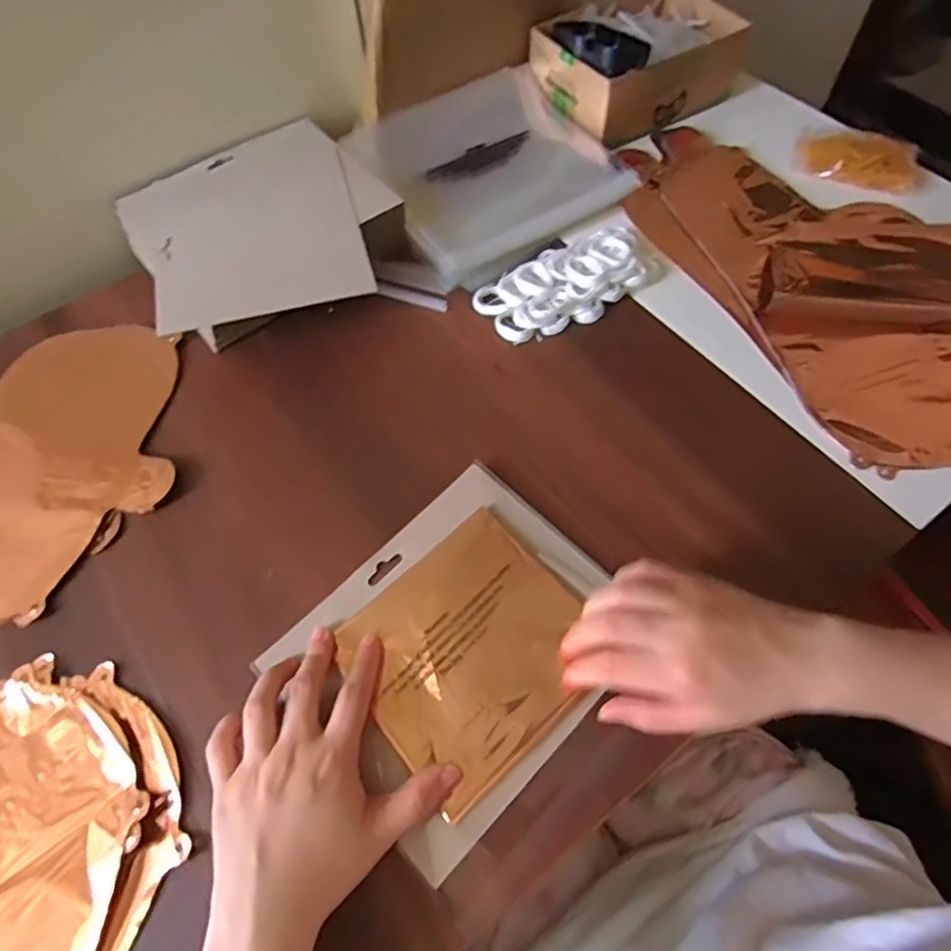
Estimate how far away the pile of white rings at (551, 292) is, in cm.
51.2
